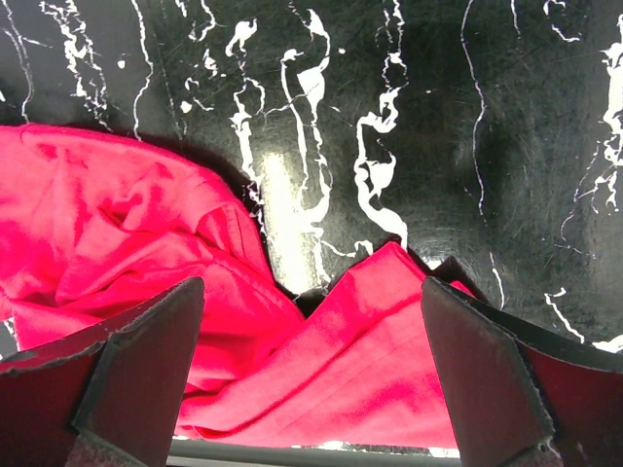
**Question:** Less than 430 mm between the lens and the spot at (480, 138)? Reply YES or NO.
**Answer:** YES

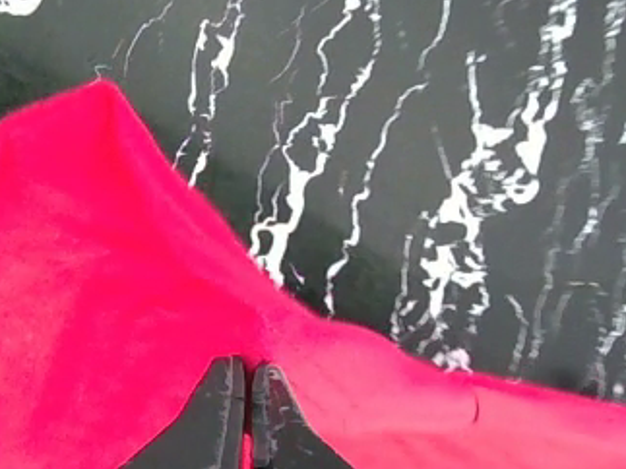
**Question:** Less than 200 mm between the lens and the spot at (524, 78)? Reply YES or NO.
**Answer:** NO

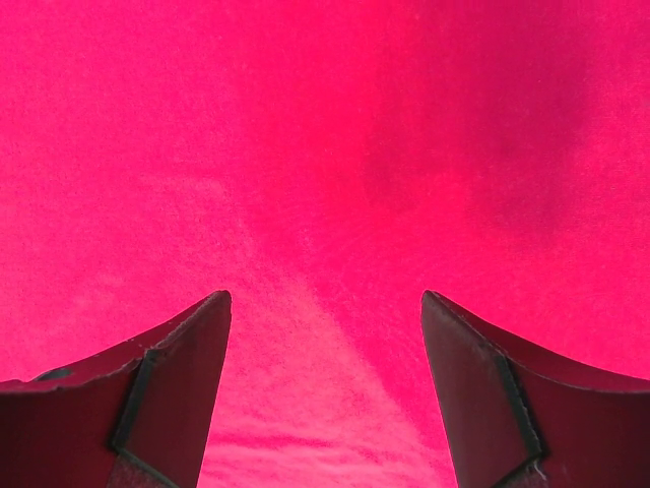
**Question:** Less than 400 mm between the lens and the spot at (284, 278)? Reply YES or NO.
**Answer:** YES

